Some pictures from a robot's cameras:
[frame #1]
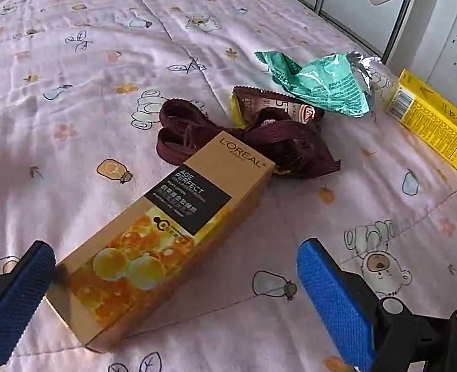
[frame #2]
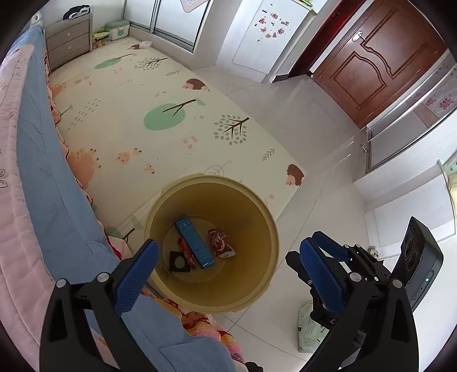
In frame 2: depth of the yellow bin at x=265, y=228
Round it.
Looks like 0.39 meters.
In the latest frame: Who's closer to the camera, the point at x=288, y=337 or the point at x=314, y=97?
The point at x=288, y=337.
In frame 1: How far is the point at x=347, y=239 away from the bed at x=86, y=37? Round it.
Best guess: 0.32 meters.
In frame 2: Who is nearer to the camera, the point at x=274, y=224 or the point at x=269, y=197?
The point at x=274, y=224.
